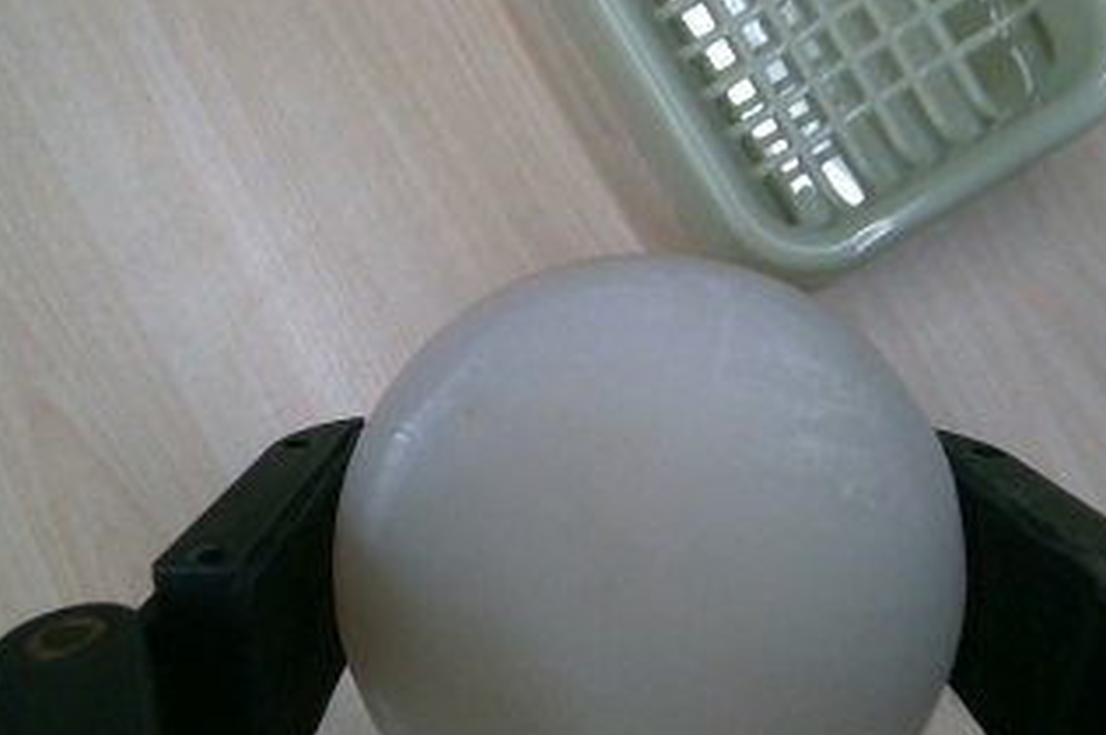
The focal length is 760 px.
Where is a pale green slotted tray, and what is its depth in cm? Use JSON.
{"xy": [834, 110], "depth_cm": 15.6}
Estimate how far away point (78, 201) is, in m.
0.19
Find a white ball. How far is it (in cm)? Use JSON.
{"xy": [652, 558], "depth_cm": 7.2}
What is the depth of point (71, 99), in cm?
18.8
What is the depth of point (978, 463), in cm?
8.5
